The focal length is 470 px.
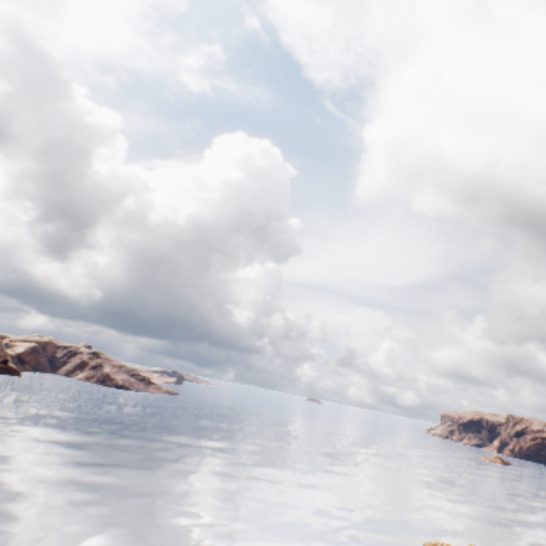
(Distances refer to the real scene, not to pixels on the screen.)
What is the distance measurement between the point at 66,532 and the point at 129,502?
782 cm

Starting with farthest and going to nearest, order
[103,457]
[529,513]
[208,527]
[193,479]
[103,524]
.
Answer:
[529,513]
[103,457]
[193,479]
[208,527]
[103,524]

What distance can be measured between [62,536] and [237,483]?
22.5 metres

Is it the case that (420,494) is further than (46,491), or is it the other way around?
(420,494)

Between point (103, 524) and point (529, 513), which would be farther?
point (529, 513)

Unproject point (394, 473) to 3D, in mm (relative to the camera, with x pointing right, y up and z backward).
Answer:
(20221, -32583, -72980)

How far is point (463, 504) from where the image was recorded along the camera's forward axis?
186ft

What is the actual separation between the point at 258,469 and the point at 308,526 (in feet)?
69.5

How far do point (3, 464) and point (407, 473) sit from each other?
58.1 metres

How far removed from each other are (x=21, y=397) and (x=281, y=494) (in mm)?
58871

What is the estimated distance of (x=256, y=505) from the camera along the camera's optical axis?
137 ft

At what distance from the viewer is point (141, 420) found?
3329 inches

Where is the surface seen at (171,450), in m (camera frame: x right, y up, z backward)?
(-11.85, -22.44, -61.78)

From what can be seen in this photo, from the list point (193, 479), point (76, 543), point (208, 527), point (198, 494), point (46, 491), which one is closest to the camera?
point (76, 543)

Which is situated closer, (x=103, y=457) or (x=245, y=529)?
(x=245, y=529)

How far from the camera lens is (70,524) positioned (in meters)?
31.1

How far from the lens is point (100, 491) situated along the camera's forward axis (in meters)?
39.2

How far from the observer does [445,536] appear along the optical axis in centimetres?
4070

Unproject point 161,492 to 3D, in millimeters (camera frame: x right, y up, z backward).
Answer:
(-8785, -18603, -41467)

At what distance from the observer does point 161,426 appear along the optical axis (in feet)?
267

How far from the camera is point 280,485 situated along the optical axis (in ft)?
168

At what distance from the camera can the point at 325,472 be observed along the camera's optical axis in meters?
64.0

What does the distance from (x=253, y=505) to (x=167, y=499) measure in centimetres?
736
